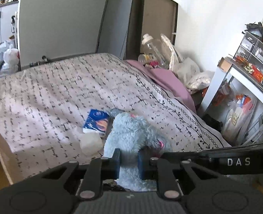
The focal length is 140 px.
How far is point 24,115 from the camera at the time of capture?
1.007ft

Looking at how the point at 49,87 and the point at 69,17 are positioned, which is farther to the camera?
the point at 69,17

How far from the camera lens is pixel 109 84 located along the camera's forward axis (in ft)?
1.58

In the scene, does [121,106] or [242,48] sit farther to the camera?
[242,48]

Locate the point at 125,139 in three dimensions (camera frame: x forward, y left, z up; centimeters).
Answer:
(15.1, 0.6, -3.5)

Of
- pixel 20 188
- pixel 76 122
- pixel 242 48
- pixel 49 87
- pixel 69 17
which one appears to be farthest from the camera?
pixel 69 17

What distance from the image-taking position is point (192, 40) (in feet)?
2.74

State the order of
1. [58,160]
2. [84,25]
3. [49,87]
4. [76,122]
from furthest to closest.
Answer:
[84,25]
[49,87]
[76,122]
[58,160]

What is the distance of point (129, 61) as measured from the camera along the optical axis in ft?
2.29

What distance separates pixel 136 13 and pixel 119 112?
592 mm

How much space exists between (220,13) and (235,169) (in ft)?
3.06

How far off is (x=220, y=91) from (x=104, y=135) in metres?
0.56

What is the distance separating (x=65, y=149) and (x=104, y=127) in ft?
0.33

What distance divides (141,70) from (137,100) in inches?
9.06

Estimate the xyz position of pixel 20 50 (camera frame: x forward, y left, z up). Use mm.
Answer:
(1005, 1057, 568)

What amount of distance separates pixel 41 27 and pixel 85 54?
66.9cm

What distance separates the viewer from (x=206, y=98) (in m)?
0.59

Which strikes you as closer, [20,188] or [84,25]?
[20,188]

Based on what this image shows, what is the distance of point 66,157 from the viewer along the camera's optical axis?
0.25 metres

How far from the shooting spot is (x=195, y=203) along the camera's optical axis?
46 mm

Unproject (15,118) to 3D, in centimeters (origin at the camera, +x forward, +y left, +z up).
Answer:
(29.0, 30.5, -2.2)

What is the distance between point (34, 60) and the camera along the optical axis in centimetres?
119.3

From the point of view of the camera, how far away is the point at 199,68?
78.4cm
